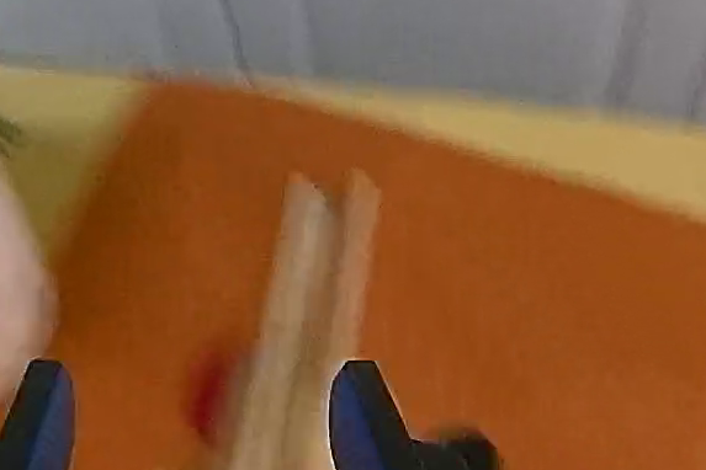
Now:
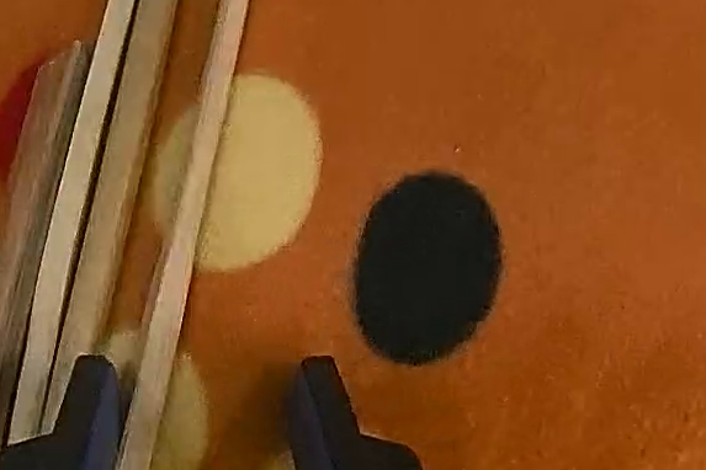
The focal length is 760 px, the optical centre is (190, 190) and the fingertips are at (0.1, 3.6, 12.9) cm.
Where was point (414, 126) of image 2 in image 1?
[458, 396]
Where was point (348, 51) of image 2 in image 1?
[418, 345]
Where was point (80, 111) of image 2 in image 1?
[248, 392]
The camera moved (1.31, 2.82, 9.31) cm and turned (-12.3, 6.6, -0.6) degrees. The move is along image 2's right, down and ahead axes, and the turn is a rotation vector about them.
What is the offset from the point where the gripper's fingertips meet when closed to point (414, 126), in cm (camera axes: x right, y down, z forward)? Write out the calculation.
Same point in image 1: (458, 396)
Lens distortion: too large to triangulate
Depth ≈ 14.3 cm
Right of the camera ≈ 4.4 cm
Down from the camera ≈ -1.3 cm
Offset = (right, down, depth) - fingertips = (4.4, -1.3, 14.3) - (0.1, 3.6, 12.9) = (4.3, -4.9, 1.4) cm
Would closing now pinch that exact spot? no
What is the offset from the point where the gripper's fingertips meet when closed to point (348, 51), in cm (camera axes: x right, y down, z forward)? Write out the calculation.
Same point in image 1: (418, 345)
Lens distortion: too large to triangulate
Depth ≈ 15.3 cm
Right of the camera ≈ 3.3 cm
Down from the camera ≈ -2.9 cm
Offset = (right, down, depth) - fingertips = (3.3, -2.9, 15.3) - (0.1, 3.6, 12.9) = (3.2, -6.5, 2.4) cm
Would closing now pinch that exact spot? no
